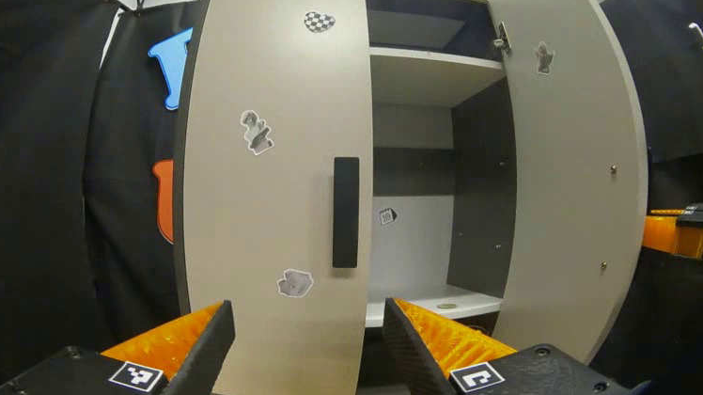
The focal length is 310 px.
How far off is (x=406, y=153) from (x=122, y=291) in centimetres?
97.5

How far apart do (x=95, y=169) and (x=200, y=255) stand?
0.71 meters

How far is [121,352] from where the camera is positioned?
2.84 inches

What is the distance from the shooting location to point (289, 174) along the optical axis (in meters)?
0.36

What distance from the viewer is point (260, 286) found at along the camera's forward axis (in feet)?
1.19

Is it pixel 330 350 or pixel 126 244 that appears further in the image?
pixel 126 244

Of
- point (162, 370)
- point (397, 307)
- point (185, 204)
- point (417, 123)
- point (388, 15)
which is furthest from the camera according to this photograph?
point (417, 123)

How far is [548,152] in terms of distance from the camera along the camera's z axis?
34.0 cm

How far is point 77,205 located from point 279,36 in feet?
2.62

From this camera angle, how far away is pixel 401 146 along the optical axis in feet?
2.20

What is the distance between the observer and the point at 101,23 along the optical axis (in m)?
0.55

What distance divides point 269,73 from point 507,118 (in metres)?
0.38

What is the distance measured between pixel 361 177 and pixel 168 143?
68.2cm

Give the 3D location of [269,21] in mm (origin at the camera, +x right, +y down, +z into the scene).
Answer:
(-111, -283, 346)

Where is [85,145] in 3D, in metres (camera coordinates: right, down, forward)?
(-0.792, -0.160, 0.624)

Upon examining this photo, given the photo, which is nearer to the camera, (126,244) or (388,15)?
(388,15)

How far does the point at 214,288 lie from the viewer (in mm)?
353

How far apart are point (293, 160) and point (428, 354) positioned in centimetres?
30.5

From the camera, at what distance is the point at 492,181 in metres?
0.52

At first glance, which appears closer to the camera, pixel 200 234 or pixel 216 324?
pixel 216 324

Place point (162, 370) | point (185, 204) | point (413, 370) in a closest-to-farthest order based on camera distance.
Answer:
point (162, 370) < point (413, 370) < point (185, 204)

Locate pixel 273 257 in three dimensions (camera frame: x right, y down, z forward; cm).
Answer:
(-9.5, 8.6, 36.2)

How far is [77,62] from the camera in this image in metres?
0.52
